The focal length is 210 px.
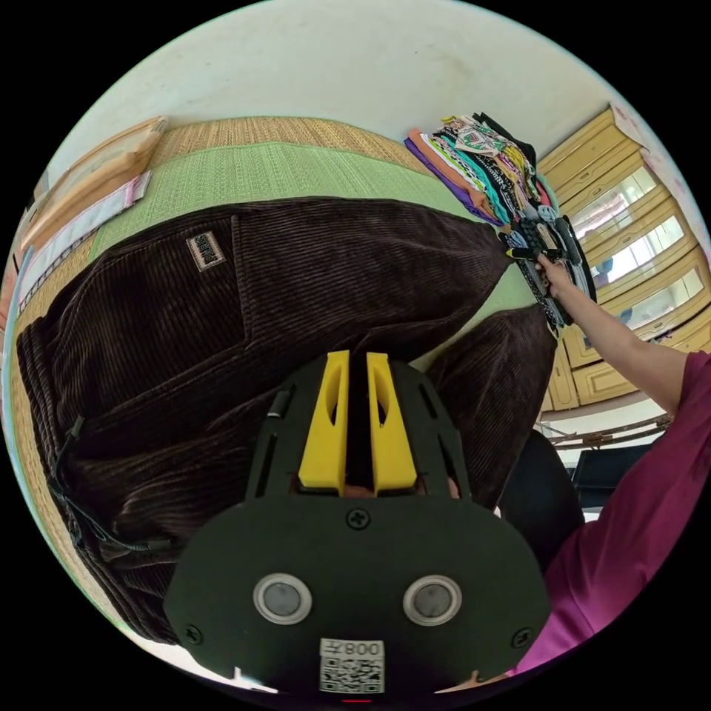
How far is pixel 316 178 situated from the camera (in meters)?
0.292

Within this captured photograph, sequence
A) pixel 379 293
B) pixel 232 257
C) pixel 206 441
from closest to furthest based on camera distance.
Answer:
1. pixel 206 441
2. pixel 232 257
3. pixel 379 293

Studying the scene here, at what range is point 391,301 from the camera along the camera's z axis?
0.810ft

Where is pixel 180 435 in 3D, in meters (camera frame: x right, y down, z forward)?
(-0.142, 0.058, 0.124)

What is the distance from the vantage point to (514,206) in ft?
1.788

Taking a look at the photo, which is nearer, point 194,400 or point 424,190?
point 194,400

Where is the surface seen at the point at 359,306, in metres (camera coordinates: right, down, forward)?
(0.002, -0.061, 0.226)

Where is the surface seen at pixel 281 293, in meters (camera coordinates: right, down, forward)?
(-0.075, -0.068, 0.192)

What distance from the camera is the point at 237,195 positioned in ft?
0.715

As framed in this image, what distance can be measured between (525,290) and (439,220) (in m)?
0.441

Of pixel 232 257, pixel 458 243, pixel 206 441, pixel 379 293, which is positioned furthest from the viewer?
pixel 458 243

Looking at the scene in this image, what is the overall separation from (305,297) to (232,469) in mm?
171

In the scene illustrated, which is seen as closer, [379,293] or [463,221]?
[379,293]

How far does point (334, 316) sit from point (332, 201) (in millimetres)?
197

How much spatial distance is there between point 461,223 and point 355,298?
470 mm

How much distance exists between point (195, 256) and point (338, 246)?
16.8 centimetres

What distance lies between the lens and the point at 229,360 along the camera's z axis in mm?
156

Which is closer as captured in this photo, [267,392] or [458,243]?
[267,392]

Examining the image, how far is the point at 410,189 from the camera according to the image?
1.378 feet

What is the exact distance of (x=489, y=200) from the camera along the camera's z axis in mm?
502

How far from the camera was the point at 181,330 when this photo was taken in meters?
0.139

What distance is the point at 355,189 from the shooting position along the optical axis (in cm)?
32.3

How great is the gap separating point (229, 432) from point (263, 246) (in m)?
0.190
